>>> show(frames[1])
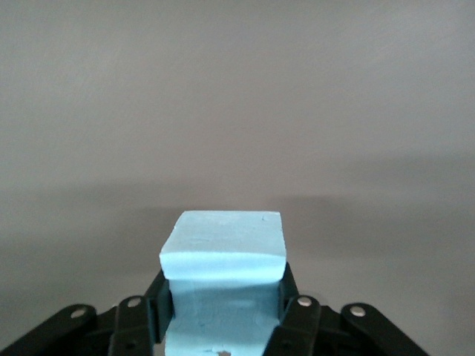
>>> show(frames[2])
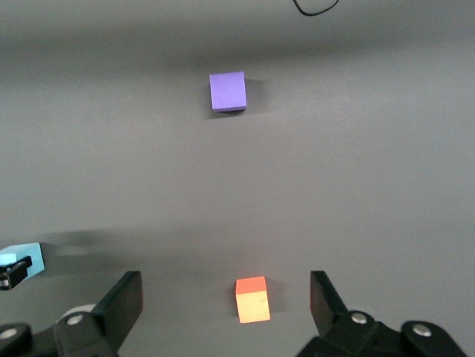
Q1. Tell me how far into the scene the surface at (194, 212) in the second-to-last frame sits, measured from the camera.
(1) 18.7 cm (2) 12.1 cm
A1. (1) 18.7 cm

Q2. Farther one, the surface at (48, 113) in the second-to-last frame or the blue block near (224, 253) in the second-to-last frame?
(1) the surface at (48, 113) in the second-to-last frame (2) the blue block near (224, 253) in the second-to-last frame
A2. (1) the surface at (48, 113) in the second-to-last frame

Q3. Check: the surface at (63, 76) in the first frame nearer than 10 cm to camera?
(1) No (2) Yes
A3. (1) No

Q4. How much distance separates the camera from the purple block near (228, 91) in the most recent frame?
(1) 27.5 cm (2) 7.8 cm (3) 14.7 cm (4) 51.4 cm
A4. (4) 51.4 cm

